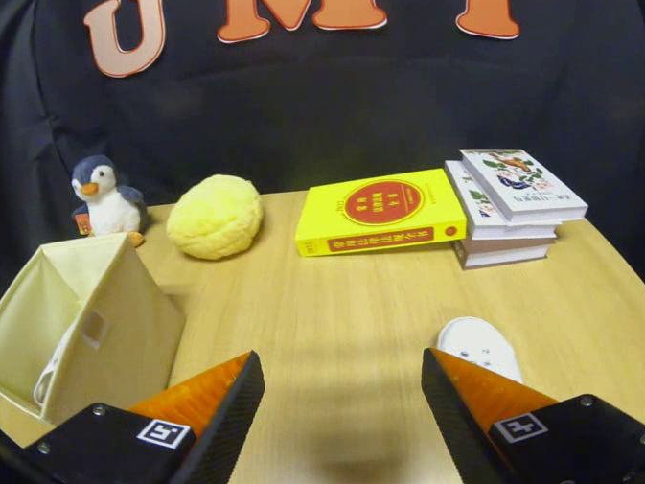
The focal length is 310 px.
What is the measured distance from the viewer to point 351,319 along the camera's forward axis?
0.394 meters

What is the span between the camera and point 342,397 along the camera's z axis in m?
0.302

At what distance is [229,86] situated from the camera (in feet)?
2.055

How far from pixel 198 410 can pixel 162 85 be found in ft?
2.720

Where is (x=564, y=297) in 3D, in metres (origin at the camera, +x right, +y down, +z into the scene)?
(0.354, 0.100, 0.357)

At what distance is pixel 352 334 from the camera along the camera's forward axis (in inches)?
14.70

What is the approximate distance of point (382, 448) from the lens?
24.4cm

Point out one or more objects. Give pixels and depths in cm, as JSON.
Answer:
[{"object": "cream fabric storage box", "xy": [84, 332], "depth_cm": 21.2}, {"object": "white shoe", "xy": [478, 347], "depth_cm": 27.5}, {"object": "yellow book", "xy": [379, 212], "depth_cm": 49.4}, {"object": "plush penguin", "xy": [103, 196], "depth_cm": 52.6}, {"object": "light wooden table", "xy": [338, 303], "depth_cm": 42.0}, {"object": "yellow round plush", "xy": [216, 217], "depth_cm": 47.3}]

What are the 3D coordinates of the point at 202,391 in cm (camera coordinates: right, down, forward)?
(-4.8, 6.8, 10.5)

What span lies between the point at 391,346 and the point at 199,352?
9.61 inches

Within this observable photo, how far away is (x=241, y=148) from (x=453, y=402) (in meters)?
0.765

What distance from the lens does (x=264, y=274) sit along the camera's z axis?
485 mm

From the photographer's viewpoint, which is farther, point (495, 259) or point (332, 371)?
point (495, 259)

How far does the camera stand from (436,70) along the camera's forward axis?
1.807ft

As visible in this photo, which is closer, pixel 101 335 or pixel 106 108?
pixel 101 335

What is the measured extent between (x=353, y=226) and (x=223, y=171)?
0.473m

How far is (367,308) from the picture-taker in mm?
408

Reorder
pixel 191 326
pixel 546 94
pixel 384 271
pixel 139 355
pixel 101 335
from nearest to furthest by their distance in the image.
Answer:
pixel 101 335 → pixel 139 355 → pixel 191 326 → pixel 384 271 → pixel 546 94
